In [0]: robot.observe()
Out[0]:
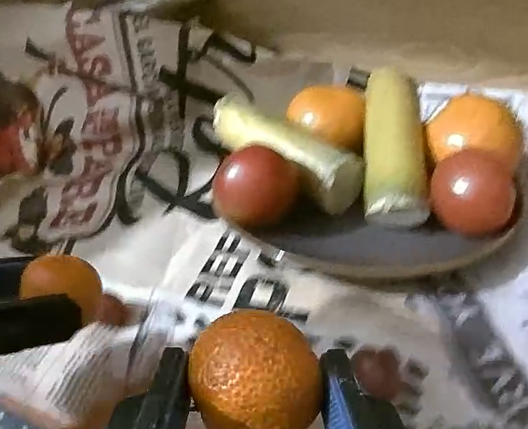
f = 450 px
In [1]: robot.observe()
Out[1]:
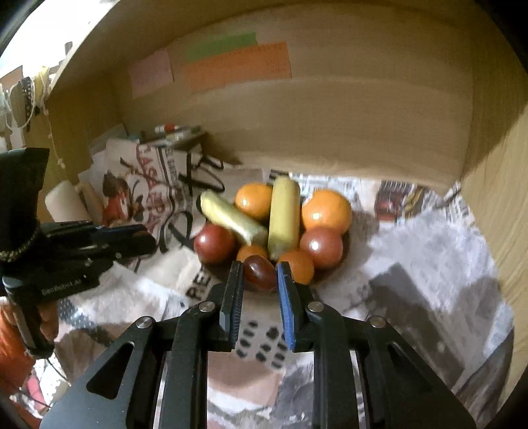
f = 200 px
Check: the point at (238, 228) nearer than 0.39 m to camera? yes
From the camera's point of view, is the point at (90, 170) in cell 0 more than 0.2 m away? yes
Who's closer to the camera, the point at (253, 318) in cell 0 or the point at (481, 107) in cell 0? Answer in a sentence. Between the point at (253, 318) in cell 0 and the point at (481, 107) in cell 0, the one more in the foreground is the point at (253, 318) in cell 0.
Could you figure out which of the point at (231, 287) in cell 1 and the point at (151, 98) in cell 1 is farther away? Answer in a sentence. Comparing the point at (231, 287) in cell 1 with the point at (151, 98) in cell 1, the object at greater depth is the point at (151, 98) in cell 1.
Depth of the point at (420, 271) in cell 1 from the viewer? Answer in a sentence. The picture puts the point at (420, 271) in cell 1 at a depth of 0.187 m.
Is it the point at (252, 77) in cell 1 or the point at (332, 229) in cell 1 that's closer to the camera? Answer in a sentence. Of the point at (252, 77) in cell 1 and the point at (332, 229) in cell 1, the shallower in depth is the point at (332, 229) in cell 1.
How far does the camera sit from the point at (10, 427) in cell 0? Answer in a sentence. The distance from the camera to the point at (10, 427) in cell 0 is 0.174 m.
